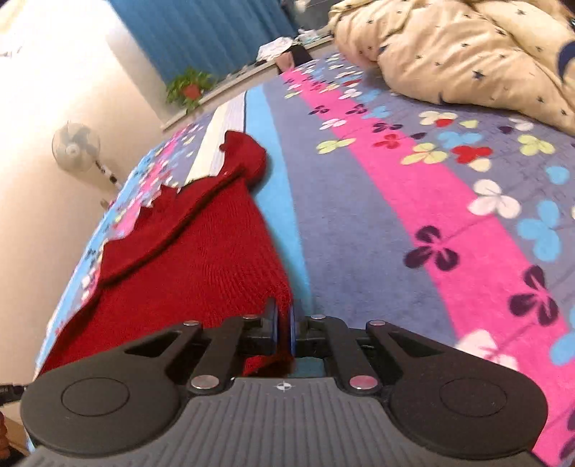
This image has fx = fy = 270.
**Order the cream star-print duvet @ x=460, y=54 and the fan @ x=77, y=147 by distance to the camera: which is closest?**
The cream star-print duvet.

**Please report the distance between the lens and the spot at x=425, y=240. No need to be exact. Spell it out.**
Twenty-seven centimetres.

**Not the pixel distance, the real one: how far is the spot at x=419, y=321 from the potted plant @ x=191, y=88? No need to be exact. Spell it out.**
Two hundred thirty-two centimetres.

**depth of the potted plant @ x=191, y=88
No need to be exact. Spell it out.**
One hundred eighty-nine centimetres.

**How far is the spot at x=69, y=246 beyond the spot at x=377, y=265 as seen from the camera? No need to be exact. Spell it out.**
One hundred twenty-five centimetres.

**Could you work out the distance between the spot at x=304, y=442 and the spot at x=377, y=265? No need to be exact. Spell it out.**
Twenty-six centimetres.

**closest to cam between the spot at x=514, y=186 and the spot at x=304, y=442?**
The spot at x=304, y=442.

